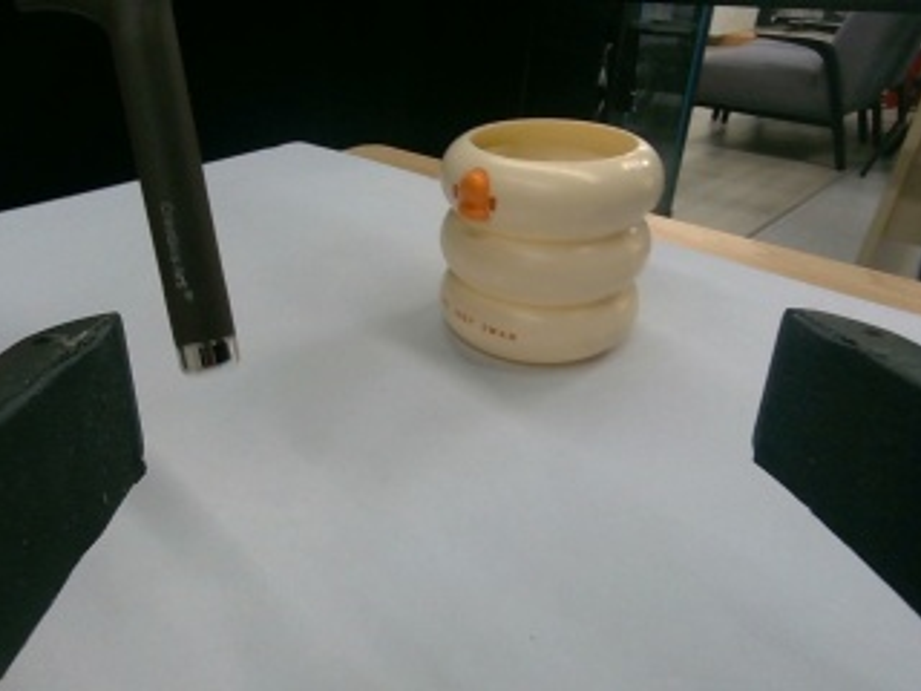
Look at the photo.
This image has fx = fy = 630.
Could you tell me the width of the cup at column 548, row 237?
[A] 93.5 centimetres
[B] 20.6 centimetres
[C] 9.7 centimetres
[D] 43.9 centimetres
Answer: [C]
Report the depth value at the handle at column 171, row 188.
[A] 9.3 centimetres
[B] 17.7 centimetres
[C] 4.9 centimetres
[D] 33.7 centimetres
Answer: [B]
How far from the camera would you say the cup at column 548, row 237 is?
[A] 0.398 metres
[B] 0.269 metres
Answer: [B]
